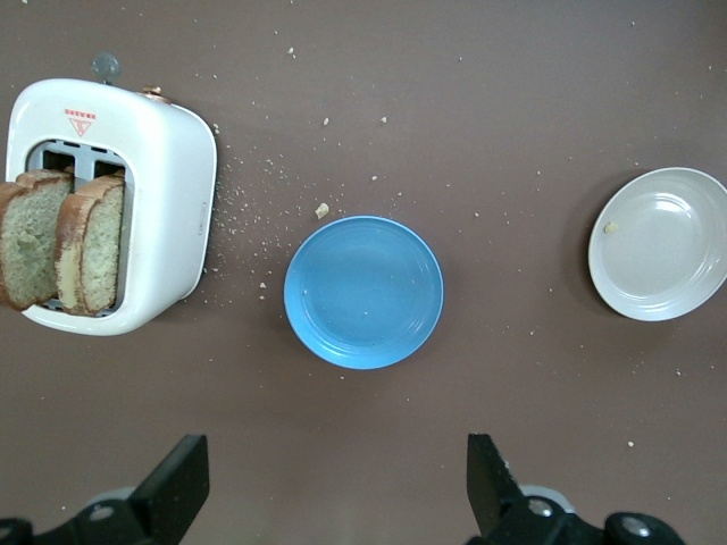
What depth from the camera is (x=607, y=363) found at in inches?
24.33

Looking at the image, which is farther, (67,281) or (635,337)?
(635,337)

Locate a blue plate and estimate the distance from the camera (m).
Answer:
(364, 291), 0.570 m

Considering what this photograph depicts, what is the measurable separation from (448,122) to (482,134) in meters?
0.045

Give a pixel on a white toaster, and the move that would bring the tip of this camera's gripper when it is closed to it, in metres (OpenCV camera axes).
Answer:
(160, 170), offset (-0.168, -0.154, 0.214)

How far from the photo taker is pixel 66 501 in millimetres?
625

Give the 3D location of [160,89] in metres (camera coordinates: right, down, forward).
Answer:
(-0.238, -0.217, 0.504)

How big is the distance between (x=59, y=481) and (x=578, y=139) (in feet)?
2.756

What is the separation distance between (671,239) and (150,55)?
26.81 inches

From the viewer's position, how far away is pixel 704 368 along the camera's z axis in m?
0.628

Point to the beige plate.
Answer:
(660,244)

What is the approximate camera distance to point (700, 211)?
0.563 meters

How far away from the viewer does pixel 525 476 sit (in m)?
0.656

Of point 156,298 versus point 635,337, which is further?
point 635,337

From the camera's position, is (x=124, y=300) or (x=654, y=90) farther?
(x=654, y=90)

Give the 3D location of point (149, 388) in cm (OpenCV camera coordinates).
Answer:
(-29.4, 15.0, 59.1)

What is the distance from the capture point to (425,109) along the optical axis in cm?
52.7

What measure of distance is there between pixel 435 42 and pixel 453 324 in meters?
0.349

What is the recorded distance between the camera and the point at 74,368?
0.578 meters

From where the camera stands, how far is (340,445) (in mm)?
627
